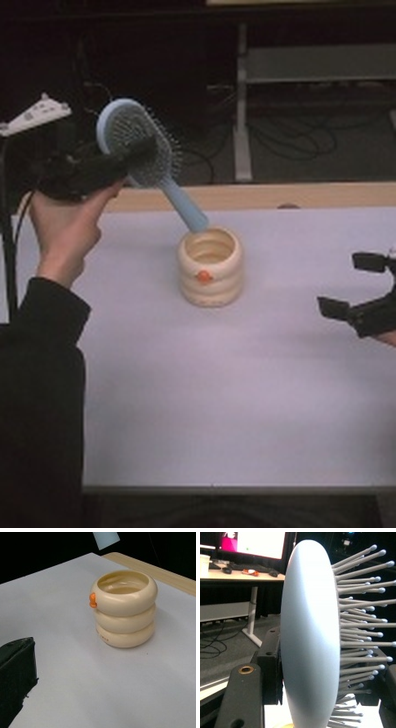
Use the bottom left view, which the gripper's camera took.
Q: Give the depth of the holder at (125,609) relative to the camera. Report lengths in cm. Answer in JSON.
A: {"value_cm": 25.8}
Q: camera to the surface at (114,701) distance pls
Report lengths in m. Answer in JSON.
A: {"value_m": 0.250}
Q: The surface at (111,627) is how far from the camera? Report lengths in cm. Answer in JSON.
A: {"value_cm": 28.7}
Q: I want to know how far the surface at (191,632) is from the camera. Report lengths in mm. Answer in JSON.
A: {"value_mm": 321}
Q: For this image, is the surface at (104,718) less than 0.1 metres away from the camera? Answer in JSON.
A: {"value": false}
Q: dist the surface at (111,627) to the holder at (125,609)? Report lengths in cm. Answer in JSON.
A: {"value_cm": 4.1}
